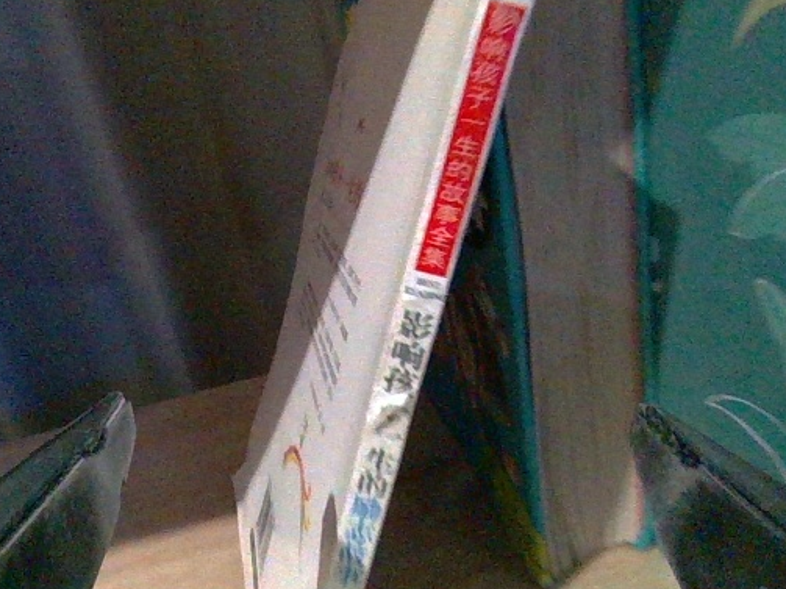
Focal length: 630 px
To point right at the taller teal book at (739, 221), I need to shift 8 centimeters to the right and 1 centimeter up.
The axial distance from the jaws to the taller teal book at (739, 221) is 5 centimeters.
